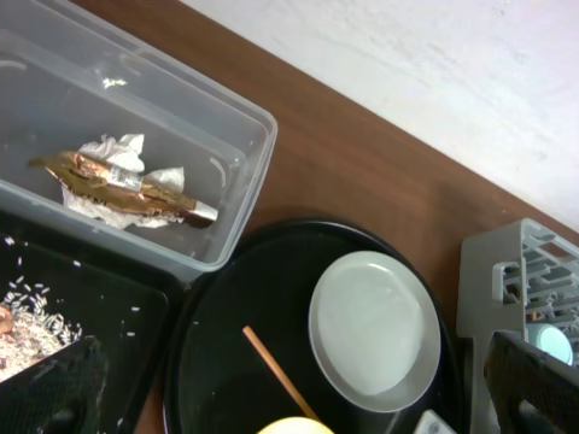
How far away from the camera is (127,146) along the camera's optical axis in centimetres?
39.4

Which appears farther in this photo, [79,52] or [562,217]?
[562,217]

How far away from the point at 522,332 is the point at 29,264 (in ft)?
1.746

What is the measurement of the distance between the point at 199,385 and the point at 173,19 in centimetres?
47.4

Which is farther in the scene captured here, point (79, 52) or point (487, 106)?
point (487, 106)

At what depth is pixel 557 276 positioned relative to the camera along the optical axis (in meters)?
0.611

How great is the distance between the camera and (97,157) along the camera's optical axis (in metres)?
0.381

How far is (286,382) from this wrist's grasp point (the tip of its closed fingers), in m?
0.360

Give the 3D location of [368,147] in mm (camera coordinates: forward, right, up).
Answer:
(608, 124, 108)

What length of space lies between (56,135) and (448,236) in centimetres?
54.4

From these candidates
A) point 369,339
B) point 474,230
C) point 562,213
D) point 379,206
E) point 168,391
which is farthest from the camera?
point 562,213

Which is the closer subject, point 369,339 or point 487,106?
point 369,339

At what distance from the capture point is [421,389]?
18.38 inches

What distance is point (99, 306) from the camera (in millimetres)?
375

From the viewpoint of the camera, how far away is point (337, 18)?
1.722ft

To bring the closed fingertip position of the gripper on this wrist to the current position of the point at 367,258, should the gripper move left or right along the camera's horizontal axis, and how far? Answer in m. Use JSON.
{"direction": "right", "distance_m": 0.099}

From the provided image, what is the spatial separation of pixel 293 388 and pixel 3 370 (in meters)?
0.266

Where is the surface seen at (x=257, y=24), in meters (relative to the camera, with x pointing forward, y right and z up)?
(0.564, -0.046, 0.277)

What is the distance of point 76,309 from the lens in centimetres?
36.6

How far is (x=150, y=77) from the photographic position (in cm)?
41.7

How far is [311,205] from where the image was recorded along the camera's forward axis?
1.722 ft

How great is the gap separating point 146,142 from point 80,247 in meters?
0.141

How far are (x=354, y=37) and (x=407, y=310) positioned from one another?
1.247ft

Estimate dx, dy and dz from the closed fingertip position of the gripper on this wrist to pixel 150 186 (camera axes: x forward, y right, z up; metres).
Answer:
(0.294, -0.139, 0.064)

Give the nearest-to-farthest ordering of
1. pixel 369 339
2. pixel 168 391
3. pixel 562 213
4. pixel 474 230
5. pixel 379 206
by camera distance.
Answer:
pixel 168 391 < pixel 369 339 < pixel 379 206 < pixel 474 230 < pixel 562 213

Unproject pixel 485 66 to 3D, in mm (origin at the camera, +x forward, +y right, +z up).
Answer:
(523, 268, 205)

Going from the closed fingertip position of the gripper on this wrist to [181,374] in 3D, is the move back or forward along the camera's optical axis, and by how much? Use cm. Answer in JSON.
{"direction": "forward", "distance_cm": 28.9}
